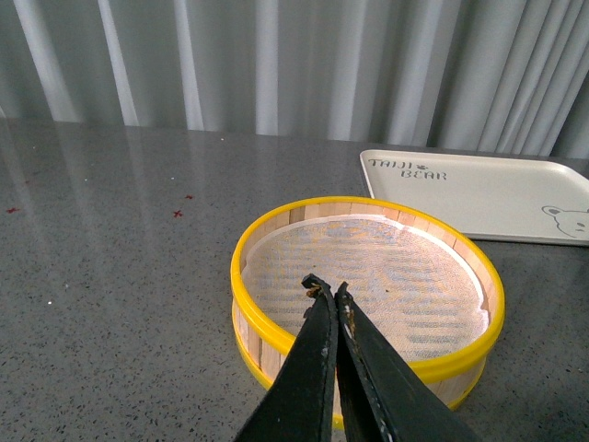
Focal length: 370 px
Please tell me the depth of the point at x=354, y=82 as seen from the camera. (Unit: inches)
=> The camera is 27.0 in from the point at x=354, y=82.
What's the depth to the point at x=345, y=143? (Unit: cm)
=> 73.7 cm.
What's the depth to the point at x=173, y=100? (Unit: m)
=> About 0.753 m from the camera.
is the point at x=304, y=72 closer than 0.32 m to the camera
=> no
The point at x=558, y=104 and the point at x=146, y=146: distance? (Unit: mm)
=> Around 763 mm.
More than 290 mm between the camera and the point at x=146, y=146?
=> yes
